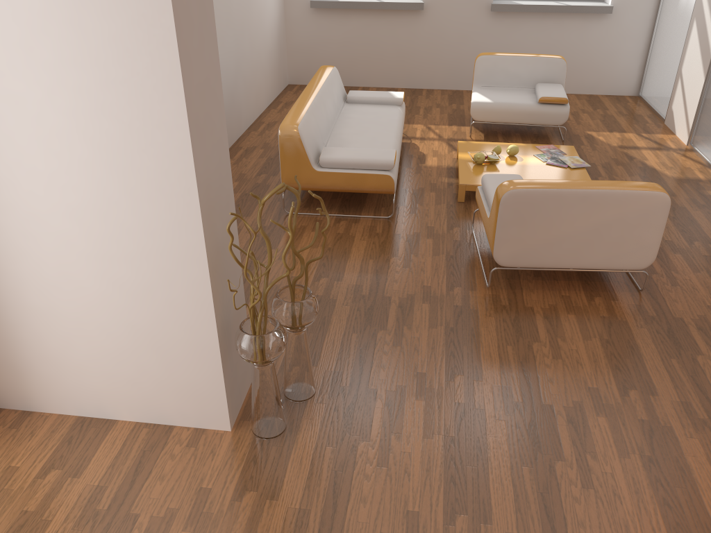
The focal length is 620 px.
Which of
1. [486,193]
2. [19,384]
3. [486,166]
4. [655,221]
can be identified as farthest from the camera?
[486,166]

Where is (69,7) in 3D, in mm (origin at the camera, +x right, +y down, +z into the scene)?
(-850, -770, 1833)

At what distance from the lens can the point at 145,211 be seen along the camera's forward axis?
2.15m

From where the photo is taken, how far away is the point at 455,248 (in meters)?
4.07

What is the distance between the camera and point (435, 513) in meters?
2.28

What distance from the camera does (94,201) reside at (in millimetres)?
2158

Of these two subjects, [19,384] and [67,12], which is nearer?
[67,12]

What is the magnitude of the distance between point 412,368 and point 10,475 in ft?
5.80

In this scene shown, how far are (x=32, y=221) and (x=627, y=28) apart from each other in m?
6.92

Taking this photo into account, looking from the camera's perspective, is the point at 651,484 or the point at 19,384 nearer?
the point at 651,484

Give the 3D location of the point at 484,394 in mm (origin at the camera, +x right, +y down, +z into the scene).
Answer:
(598, 592, 2843)

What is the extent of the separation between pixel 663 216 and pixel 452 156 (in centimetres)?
250

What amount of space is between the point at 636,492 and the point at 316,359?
1510 mm

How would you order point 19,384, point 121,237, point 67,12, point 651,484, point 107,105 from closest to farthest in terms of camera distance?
point 67,12
point 107,105
point 121,237
point 651,484
point 19,384

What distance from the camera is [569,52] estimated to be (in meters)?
7.24

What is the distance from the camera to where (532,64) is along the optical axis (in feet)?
20.3

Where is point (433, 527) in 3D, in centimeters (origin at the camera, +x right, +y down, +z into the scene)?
(28, 95, 223)

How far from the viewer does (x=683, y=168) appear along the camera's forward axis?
5309mm

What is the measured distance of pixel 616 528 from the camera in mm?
2229

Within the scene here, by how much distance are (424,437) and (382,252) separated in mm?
1623

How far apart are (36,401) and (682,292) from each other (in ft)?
11.4

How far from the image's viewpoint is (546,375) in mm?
2957

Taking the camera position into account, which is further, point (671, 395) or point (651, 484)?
point (671, 395)
